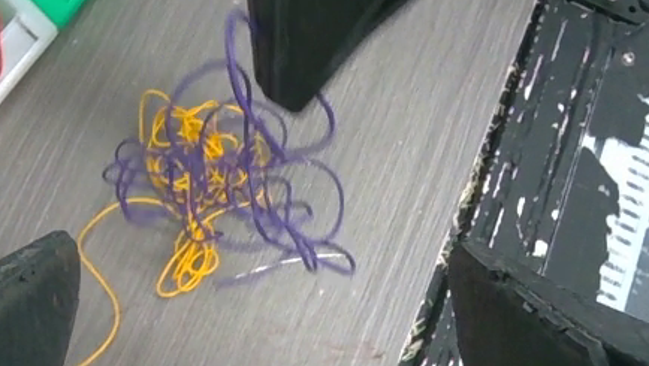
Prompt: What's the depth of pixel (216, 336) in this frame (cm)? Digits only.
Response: 42.9

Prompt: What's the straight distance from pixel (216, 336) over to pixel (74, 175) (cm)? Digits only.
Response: 14.7

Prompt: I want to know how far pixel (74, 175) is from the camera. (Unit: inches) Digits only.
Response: 17.0

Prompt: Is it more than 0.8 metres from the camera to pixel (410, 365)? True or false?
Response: False.

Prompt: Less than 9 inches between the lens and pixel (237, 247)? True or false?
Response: False.

